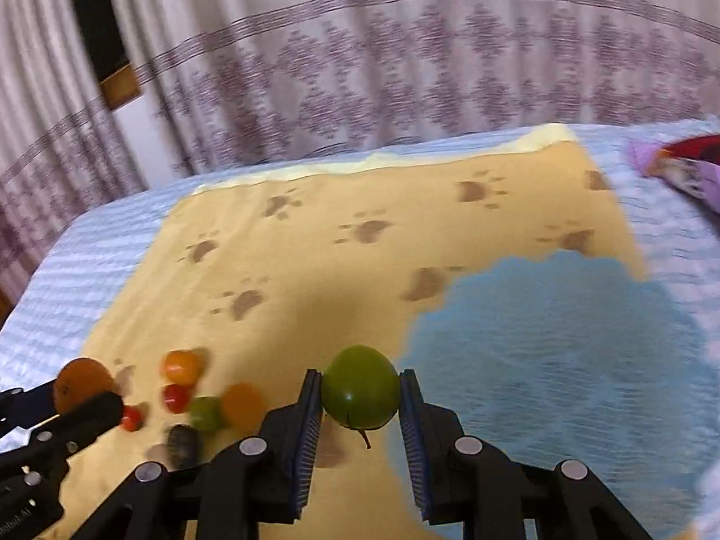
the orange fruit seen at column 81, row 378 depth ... 13 centimeters
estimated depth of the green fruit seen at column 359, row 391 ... 11 centimeters
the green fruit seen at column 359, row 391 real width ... 3 centimeters
